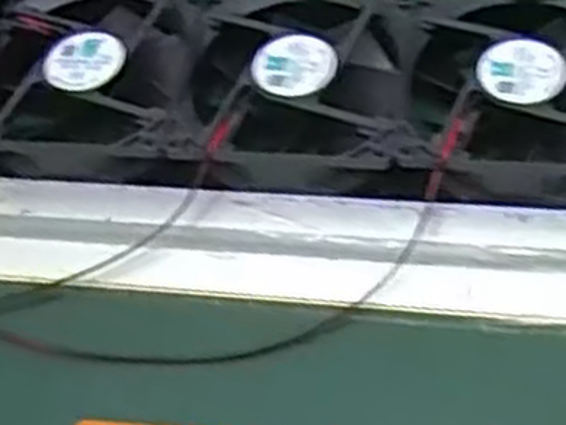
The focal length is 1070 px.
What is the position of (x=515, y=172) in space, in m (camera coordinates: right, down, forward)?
(0.078, -0.013, 0.350)

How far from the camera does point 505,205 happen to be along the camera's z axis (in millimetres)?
358

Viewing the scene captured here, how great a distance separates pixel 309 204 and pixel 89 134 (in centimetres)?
8.5

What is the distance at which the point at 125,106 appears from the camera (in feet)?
1.294

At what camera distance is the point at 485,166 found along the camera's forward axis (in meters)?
0.351

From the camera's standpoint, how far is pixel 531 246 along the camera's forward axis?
1.148ft

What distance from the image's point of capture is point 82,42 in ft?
1.327

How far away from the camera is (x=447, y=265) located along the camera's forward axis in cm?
34.7

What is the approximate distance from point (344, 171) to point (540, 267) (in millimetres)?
74

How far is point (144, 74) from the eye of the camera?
39.6cm

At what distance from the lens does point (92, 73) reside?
1.296 ft

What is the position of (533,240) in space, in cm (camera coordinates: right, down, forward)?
(8.3, 0.9, 35.1)

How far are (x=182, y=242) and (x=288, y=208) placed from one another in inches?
1.51

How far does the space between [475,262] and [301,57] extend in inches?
3.83

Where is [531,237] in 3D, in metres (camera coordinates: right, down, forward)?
(0.083, 0.008, 0.352)

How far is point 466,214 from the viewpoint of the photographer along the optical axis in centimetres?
35.6
